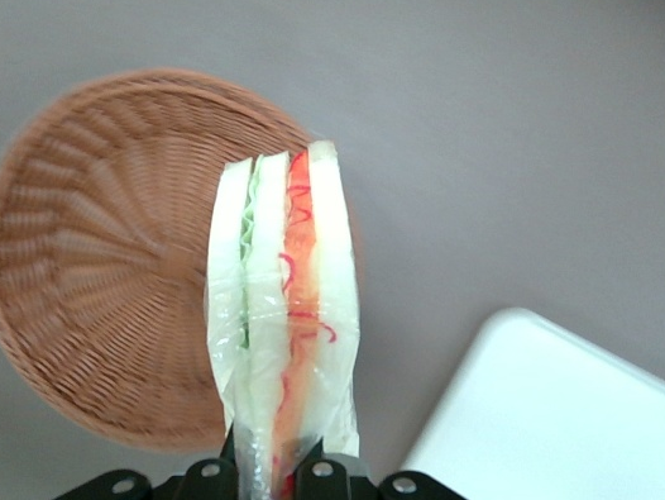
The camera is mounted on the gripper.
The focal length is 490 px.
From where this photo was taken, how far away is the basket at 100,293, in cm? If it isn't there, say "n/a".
Around 40.8 cm.
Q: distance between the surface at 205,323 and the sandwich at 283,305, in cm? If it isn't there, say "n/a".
28.9 cm
